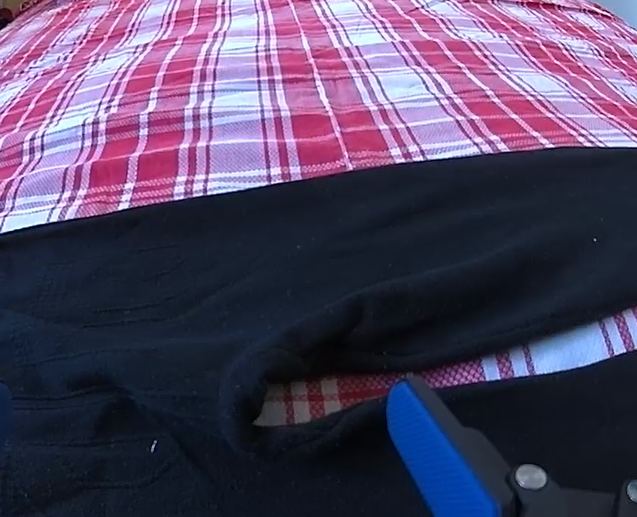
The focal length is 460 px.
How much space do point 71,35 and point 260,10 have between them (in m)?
0.373

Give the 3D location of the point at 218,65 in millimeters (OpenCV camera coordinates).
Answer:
(-103, -216, 469)

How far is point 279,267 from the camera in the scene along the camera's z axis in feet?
0.843

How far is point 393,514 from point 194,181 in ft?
0.857

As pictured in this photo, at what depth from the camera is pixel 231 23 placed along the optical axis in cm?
61.7

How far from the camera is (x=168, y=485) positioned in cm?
15.7

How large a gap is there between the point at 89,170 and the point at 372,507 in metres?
0.327

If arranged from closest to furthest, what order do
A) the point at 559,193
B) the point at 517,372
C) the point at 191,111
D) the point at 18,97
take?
1. the point at 517,372
2. the point at 559,193
3. the point at 191,111
4. the point at 18,97

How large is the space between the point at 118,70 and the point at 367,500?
0.528 meters

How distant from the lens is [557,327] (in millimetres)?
206

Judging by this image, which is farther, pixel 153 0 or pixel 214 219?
pixel 153 0

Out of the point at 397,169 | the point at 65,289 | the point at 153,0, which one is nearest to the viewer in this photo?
the point at 65,289

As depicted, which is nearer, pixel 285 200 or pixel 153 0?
pixel 285 200

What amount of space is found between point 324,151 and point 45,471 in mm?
283

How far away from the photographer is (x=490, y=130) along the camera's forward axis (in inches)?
13.86

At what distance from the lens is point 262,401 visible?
0.178m

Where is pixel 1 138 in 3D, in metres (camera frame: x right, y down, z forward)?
(-0.335, -0.134, 0.394)

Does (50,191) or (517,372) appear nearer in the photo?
(517,372)

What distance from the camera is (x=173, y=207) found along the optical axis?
11.65 inches

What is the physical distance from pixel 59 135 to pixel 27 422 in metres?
0.309

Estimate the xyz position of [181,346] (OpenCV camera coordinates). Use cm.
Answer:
(-6.4, 4.3, 20.8)

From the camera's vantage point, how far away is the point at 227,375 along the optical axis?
18.5 cm

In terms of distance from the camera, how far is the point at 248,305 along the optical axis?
0.776 ft
